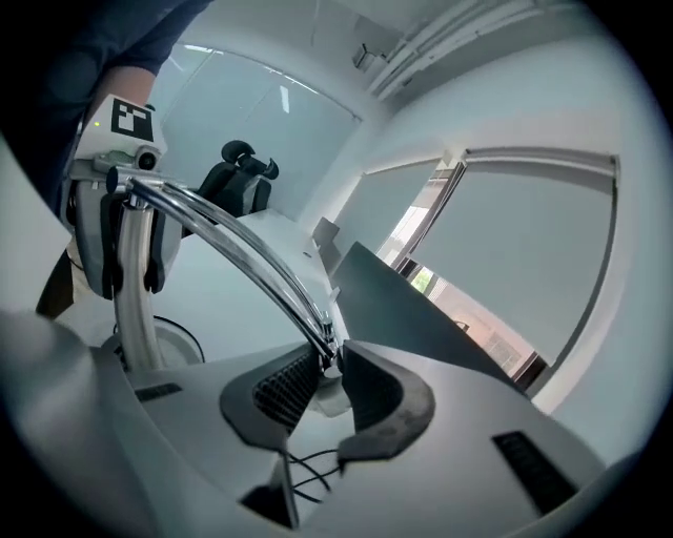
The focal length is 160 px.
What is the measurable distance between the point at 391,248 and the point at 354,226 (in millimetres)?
529

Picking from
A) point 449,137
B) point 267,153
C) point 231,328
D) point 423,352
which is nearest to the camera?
point 423,352

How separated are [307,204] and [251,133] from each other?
1140 millimetres

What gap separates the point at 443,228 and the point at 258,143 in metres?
2.114

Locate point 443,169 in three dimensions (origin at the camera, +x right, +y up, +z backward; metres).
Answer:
(0.650, 0.578, -0.769)

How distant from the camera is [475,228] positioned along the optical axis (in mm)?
503

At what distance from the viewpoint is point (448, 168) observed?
77.9 cm

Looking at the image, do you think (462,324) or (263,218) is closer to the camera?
(462,324)

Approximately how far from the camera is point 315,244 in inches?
55.75

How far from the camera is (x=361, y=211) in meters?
1.375

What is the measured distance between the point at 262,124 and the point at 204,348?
229.8cm

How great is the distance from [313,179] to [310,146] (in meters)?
0.408

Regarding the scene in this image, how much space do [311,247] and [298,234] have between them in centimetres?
22.3

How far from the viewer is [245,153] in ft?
2.624

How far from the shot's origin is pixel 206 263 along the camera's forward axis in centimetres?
38.5

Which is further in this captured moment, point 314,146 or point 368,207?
point 314,146

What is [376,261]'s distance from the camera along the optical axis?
1.700 feet

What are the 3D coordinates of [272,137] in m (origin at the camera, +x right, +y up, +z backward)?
(-0.750, 1.531, -1.525)

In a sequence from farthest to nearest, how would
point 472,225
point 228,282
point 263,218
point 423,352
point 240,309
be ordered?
point 263,218
point 472,225
point 228,282
point 240,309
point 423,352

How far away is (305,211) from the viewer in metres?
1.953

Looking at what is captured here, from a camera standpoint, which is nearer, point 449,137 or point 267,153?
point 449,137

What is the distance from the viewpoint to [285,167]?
170.3 centimetres

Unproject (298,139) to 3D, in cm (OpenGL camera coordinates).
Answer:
(-45.0, 151.2, -159.0)
